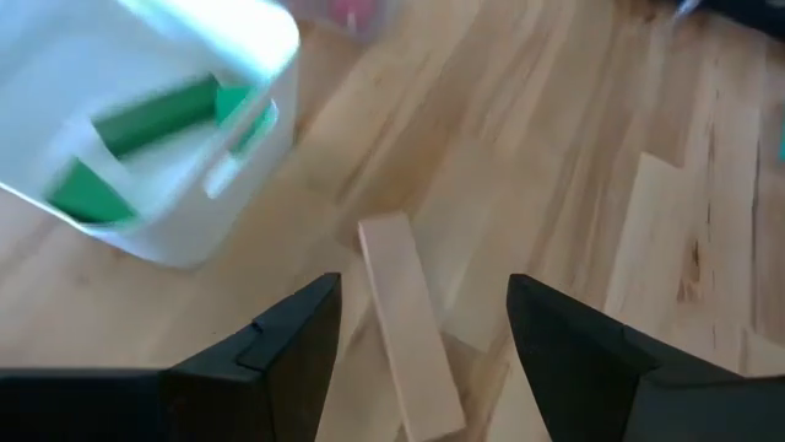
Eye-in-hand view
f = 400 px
### Lateral shift needed to align the end effector with the tan plank at (407, 325)?
0.003 m to the left.

